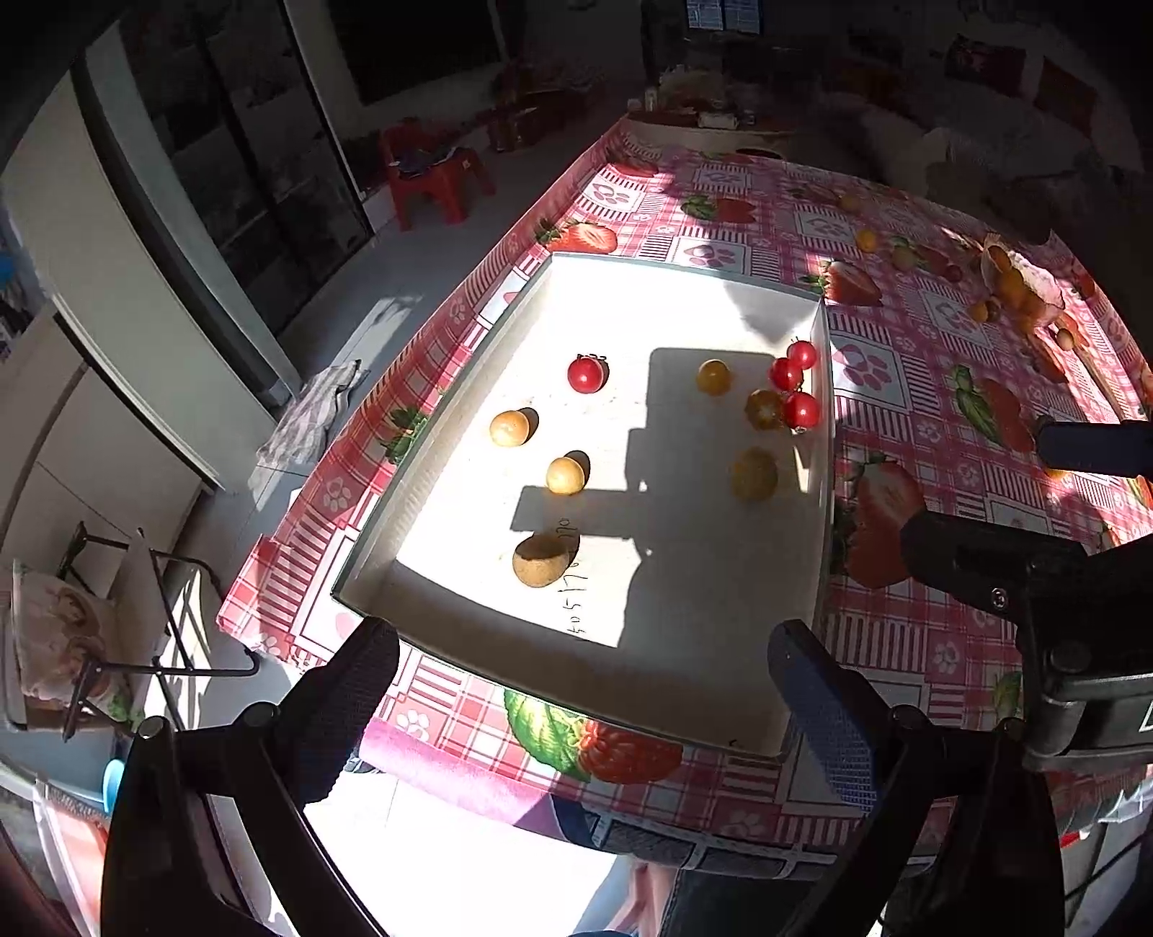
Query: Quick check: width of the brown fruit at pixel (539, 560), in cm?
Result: About 2.6 centimetres.
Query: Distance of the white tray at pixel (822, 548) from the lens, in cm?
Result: 17.0 centimetres.
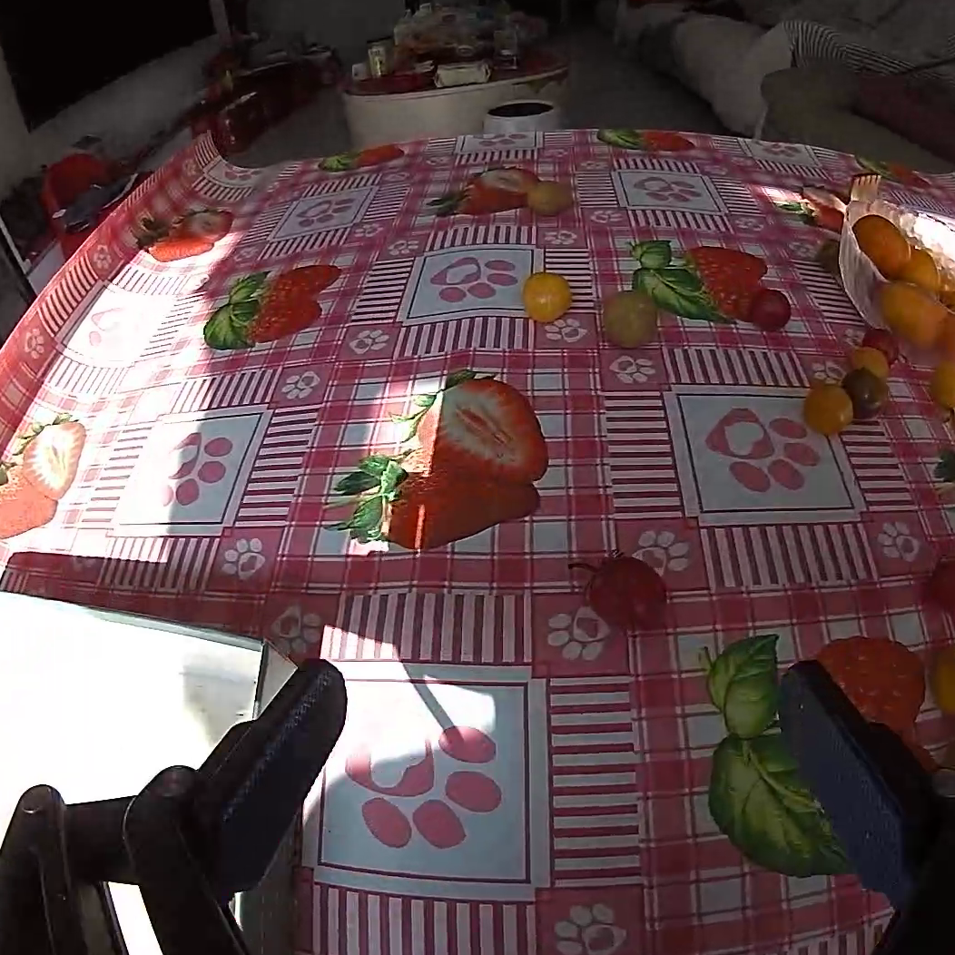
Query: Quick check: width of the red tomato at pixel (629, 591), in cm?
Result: About 2.3 centimetres.
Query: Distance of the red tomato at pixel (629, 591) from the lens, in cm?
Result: 16.3 centimetres.
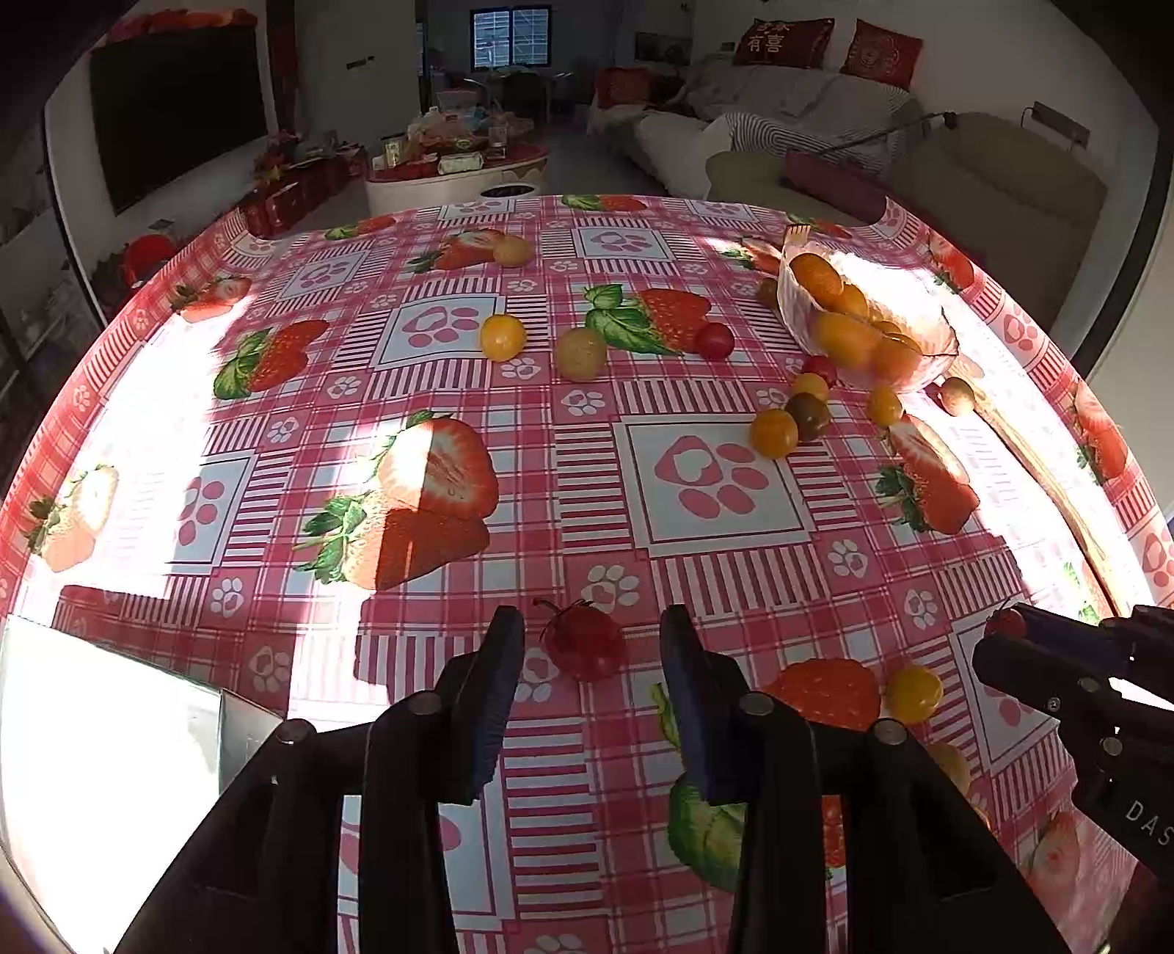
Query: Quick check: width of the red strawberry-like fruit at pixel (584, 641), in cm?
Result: About 2.6 centimetres.
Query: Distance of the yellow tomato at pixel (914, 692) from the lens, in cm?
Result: 11.4 centimetres.
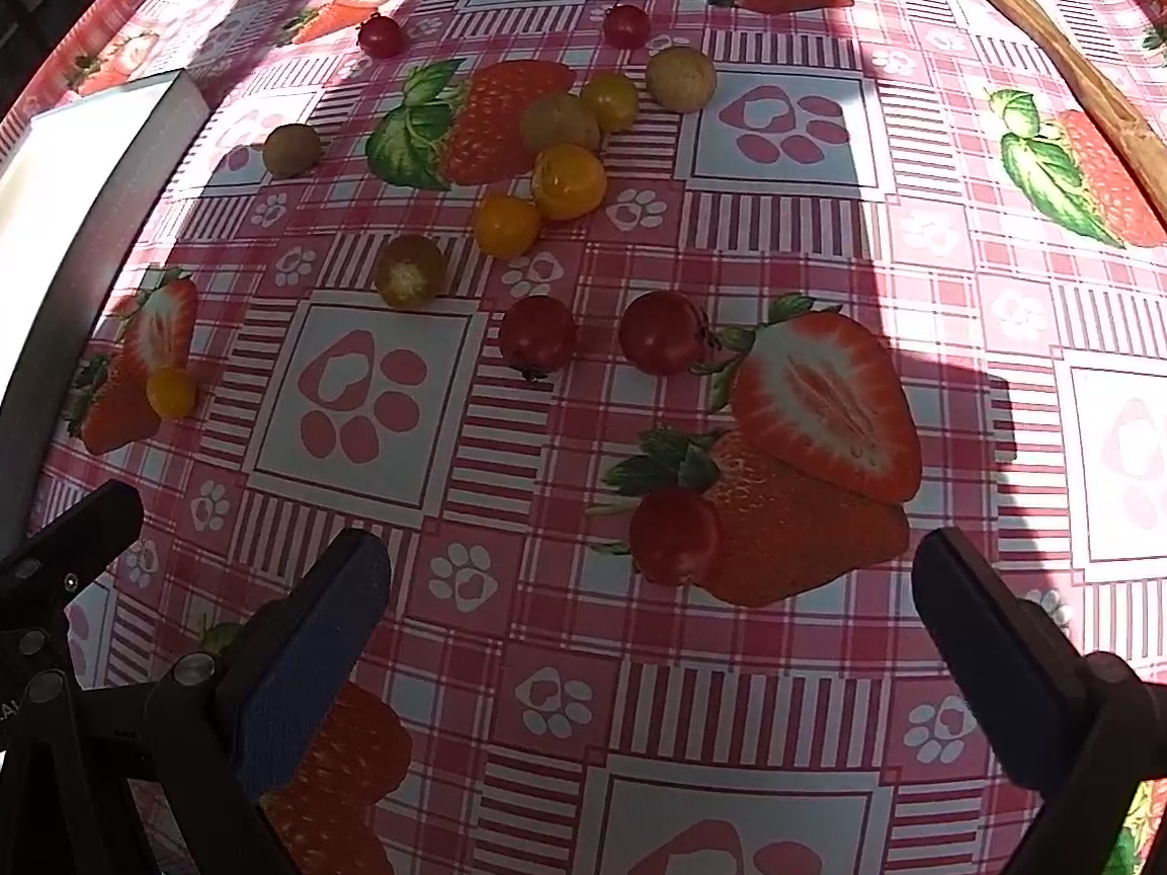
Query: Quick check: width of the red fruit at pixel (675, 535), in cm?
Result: About 2.1 centimetres.
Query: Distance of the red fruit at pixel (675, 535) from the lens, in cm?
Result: 13.6 centimetres.
